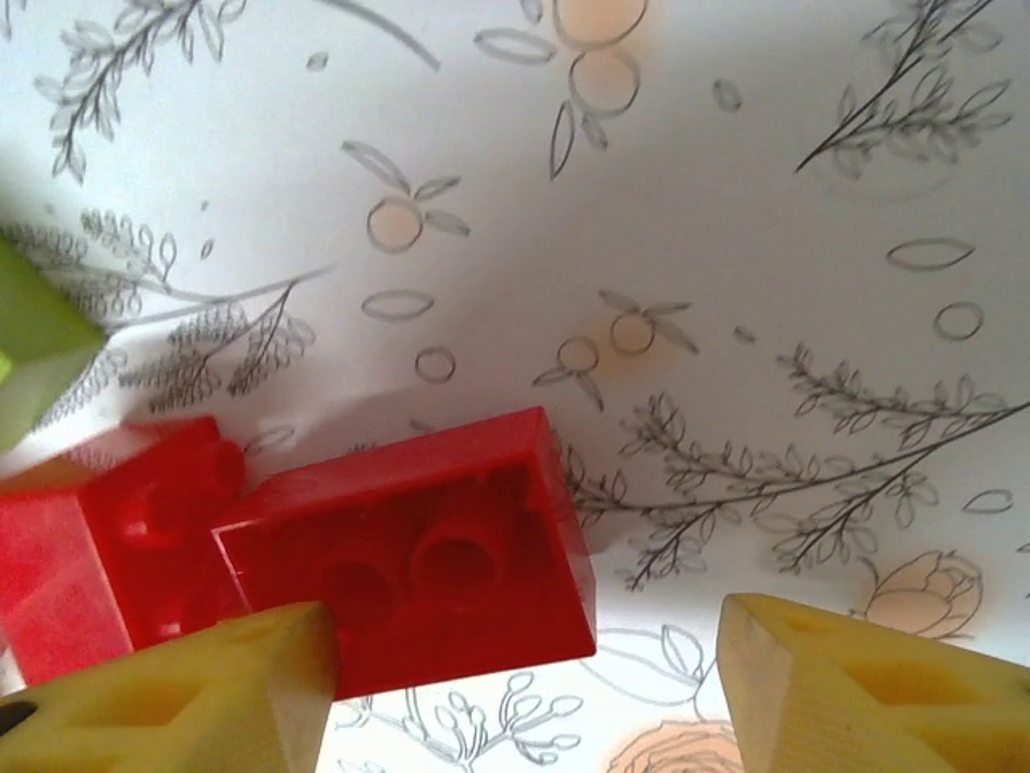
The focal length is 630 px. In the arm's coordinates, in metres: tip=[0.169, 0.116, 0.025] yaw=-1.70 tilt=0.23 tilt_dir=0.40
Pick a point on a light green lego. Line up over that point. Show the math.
Light green lego: pixel (49, 342)
Spot straight below the gripper: (527, 625)
Error right in the picture ≈ -0.075 m
Error up in the picture ≈ 0.043 m
Picture right, in the arm's axes = (cos(yaw), sin(yaw)) = (cos(-1.70), sin(-1.70)) = (-0.129, -0.992)
Picture up, in the arm's axes = (-sin(yaw), cos(yaw)) = (0.992, -0.129)
Move = error right × picture right + error up × picture up = -0.075 × (-0.129, -0.992) + 0.043 × (0.992, -0.129) = (0.052, 0.069) m
Goal = tip + move = (0.169, 0.116) + (0.052, 0.069) = (0.221, 0.185) m
Length of the move = √(0.052² + 0.069²) = 0.086 m
Lined up before moving (within 0.02 m)? 0.086 ≥ 0.02, so no
